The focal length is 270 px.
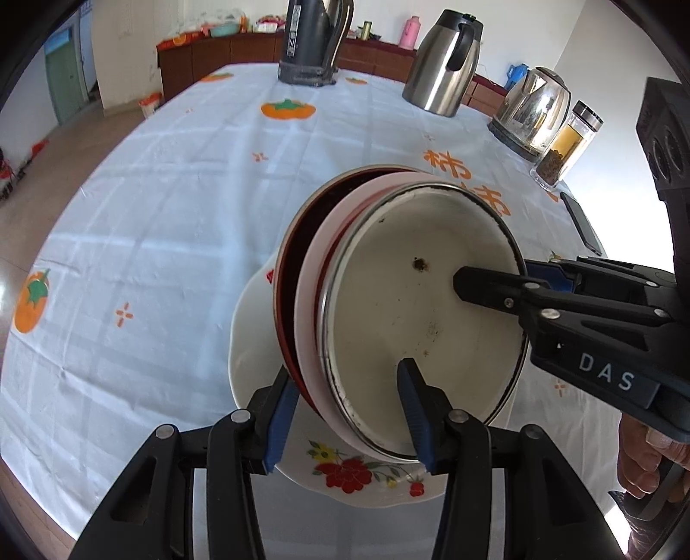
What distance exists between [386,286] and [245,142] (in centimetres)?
28.1

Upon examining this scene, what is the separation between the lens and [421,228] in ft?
0.378

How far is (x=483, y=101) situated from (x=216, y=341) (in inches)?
96.37

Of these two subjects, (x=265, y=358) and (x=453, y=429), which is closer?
(x=453, y=429)

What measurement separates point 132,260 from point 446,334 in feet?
0.833

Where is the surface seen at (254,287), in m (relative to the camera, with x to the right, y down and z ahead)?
(-0.053, -0.006, 0.142)

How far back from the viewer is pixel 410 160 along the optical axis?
12.22 inches

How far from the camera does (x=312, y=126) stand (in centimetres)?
31.4

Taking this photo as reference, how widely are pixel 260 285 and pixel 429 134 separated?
1.303 ft

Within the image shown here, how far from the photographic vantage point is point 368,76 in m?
0.515

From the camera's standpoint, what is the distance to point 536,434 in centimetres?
5.9

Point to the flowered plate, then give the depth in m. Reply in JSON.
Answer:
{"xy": [255, 345], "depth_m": 0.130}

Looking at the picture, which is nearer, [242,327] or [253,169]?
[242,327]

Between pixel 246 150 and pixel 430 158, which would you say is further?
pixel 430 158

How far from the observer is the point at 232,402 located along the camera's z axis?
14.8cm

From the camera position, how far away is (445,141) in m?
0.370

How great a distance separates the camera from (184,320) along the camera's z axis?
0.166 meters

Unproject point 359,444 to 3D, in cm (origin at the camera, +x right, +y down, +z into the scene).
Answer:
(0.4, 5.3, 8.5)
